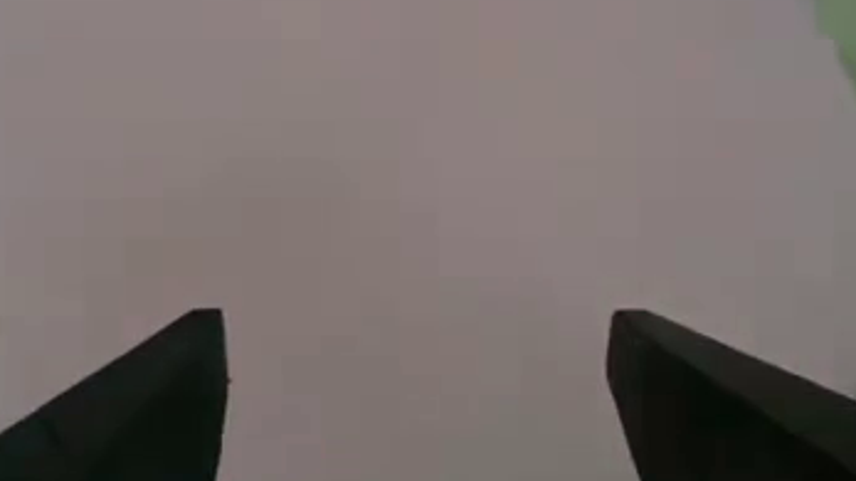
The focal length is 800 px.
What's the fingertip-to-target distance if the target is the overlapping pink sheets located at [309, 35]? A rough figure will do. 7 cm in a straight line.
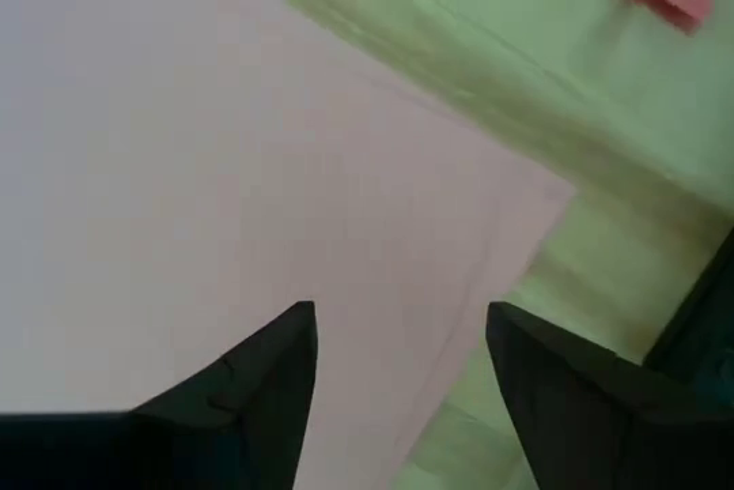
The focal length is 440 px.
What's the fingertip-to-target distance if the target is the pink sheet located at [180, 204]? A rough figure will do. 12 cm in a straight line.
